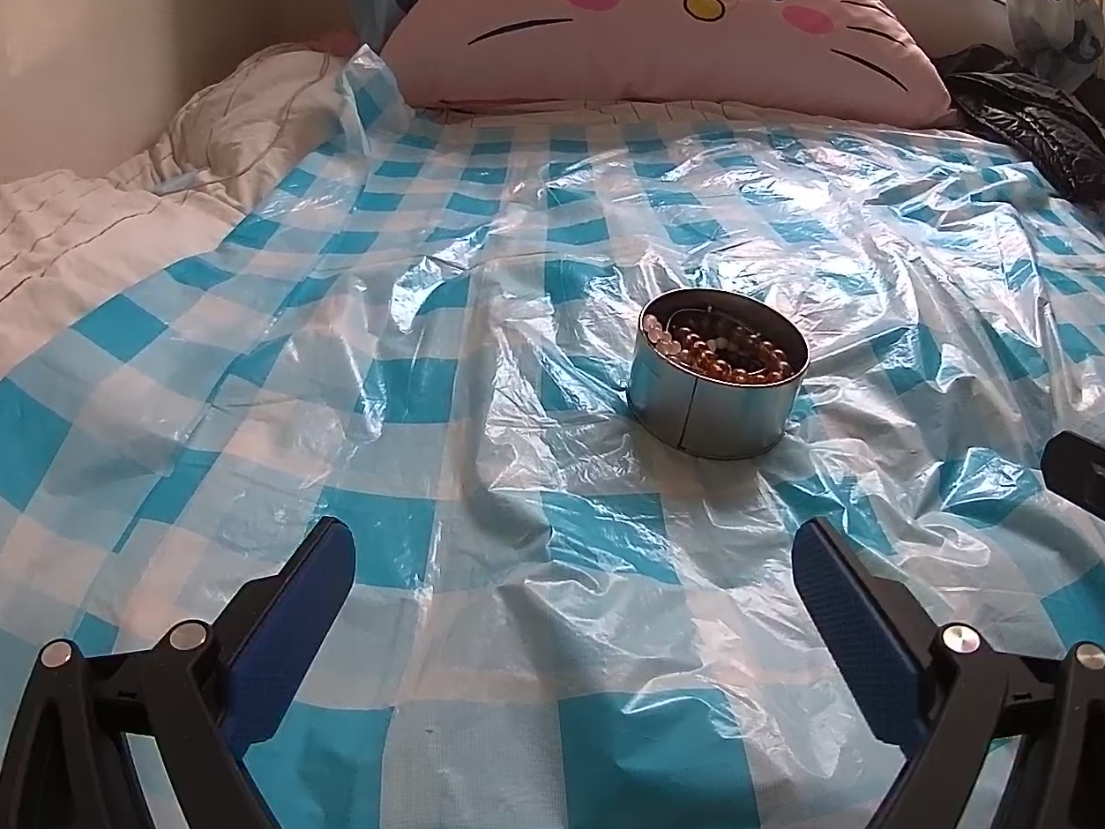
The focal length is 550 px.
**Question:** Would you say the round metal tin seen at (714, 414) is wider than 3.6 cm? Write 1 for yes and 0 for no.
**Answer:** 1

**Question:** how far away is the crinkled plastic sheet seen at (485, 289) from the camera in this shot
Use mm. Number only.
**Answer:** 387

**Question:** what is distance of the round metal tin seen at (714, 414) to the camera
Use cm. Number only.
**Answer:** 26.5

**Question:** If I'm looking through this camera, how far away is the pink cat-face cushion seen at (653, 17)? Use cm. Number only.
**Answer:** 77.9

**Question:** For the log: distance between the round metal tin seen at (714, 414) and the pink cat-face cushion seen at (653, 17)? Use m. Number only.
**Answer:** 0.812

